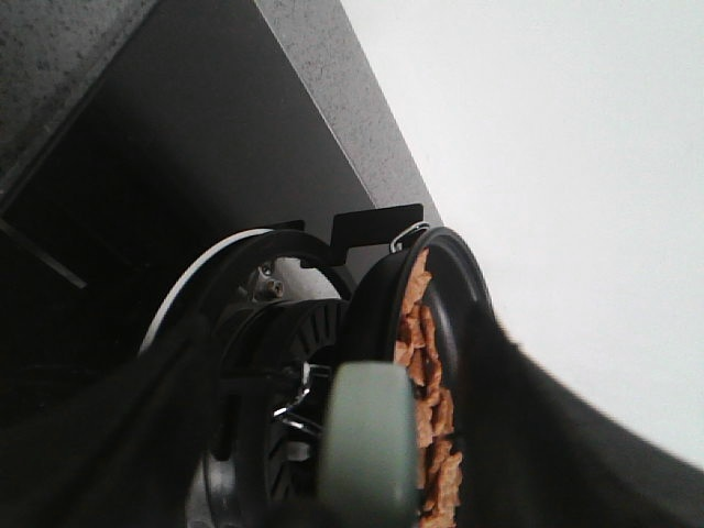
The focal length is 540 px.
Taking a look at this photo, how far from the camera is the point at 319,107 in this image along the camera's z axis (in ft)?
1.11

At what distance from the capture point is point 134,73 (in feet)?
0.67

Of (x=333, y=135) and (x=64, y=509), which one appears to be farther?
(x=333, y=135)

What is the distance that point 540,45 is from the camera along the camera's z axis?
37.4 cm

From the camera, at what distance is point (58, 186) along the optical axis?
171 mm

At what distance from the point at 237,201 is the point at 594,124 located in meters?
0.30

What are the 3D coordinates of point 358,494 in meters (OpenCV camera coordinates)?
(0.001, 0.037, 0.079)

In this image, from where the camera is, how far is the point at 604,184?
0.46 metres

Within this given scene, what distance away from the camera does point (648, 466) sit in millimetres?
68

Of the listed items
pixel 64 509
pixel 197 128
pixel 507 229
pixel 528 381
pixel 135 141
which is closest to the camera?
pixel 64 509

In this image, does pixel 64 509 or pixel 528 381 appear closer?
pixel 64 509

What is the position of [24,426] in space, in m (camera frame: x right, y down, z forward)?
(-0.043, 0.024, 0.071)

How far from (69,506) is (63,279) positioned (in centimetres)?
12.1

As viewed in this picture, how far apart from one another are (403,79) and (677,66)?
187 millimetres

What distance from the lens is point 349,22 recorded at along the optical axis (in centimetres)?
39.3

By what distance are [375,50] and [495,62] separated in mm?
88

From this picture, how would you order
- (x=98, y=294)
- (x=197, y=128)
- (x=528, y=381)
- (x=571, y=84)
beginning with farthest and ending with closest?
1. (x=571, y=84)
2. (x=197, y=128)
3. (x=98, y=294)
4. (x=528, y=381)

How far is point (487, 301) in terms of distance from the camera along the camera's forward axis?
0.940ft

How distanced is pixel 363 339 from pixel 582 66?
0.31m

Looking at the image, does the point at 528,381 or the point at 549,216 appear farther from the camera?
the point at 549,216

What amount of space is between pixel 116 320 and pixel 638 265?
1.625 feet

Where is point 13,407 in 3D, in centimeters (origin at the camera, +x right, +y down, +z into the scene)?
(-9.4, 4.6, 15.1)

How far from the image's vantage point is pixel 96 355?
0.17 meters
